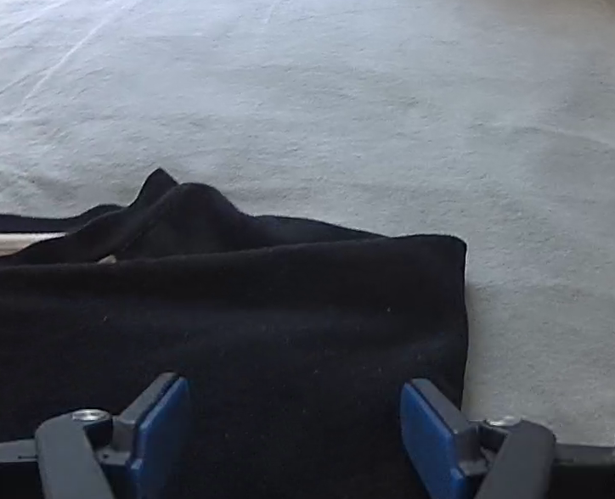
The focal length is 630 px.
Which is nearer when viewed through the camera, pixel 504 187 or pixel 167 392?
pixel 167 392

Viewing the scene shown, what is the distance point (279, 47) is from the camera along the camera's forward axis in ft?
1.310

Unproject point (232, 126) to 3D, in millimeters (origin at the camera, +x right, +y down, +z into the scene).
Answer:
(-39, -64, 324)

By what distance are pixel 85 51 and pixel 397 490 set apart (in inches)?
15.00

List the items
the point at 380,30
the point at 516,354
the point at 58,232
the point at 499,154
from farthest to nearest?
the point at 380,30 → the point at 499,154 → the point at 58,232 → the point at 516,354

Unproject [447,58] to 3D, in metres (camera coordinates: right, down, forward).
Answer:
(0.088, -0.119, 0.378)

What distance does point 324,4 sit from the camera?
461mm

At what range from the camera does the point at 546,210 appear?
260 millimetres

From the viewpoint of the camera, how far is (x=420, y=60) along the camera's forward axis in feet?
1.238

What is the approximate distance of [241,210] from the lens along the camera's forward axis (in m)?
0.270

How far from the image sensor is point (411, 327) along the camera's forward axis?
196 mm

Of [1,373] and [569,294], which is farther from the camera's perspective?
[569,294]

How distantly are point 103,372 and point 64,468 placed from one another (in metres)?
0.112

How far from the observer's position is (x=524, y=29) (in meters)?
0.418

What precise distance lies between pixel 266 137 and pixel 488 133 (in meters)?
0.112

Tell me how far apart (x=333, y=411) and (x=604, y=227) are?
15.5cm

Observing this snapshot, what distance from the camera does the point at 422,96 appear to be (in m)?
0.339

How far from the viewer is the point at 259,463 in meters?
0.157

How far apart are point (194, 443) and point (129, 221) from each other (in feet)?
0.359

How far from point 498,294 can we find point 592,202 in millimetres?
79

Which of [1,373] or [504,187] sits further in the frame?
[504,187]

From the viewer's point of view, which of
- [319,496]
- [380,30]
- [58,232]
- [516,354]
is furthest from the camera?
[380,30]

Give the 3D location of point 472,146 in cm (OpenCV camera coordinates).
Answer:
(8.1, -5.0, 29.9)
